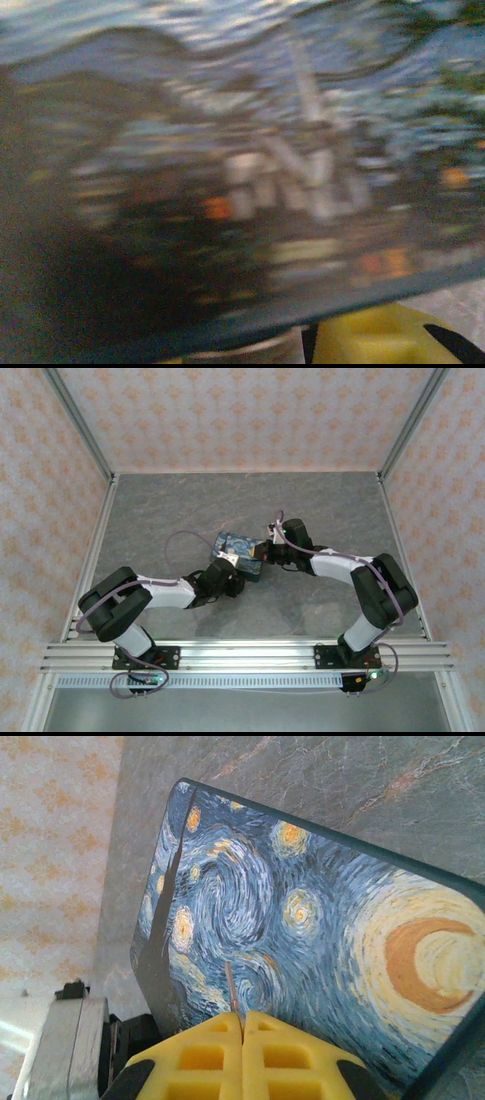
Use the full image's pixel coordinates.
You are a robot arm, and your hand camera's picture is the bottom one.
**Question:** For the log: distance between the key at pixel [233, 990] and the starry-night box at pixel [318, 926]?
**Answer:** My estimate is 4.9 cm.

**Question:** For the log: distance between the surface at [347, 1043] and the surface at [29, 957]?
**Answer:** My estimate is 69.2 cm.

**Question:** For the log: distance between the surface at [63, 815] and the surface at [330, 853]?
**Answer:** My estimate is 64.2 cm.

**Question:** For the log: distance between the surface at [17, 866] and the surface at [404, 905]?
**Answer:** My estimate is 67.1 cm.

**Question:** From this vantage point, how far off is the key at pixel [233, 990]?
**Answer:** I'd say 11.7 cm.

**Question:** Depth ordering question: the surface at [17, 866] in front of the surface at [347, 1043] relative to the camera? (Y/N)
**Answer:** N.

